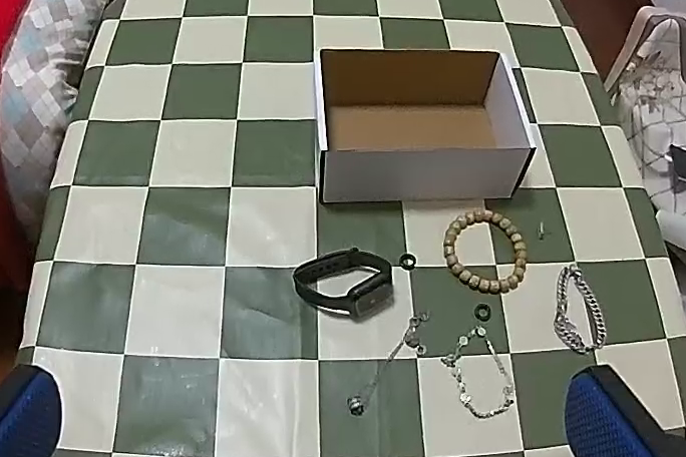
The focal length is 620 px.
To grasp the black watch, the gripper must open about 7.3 centimetres.
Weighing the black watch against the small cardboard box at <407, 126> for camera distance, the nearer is the black watch.
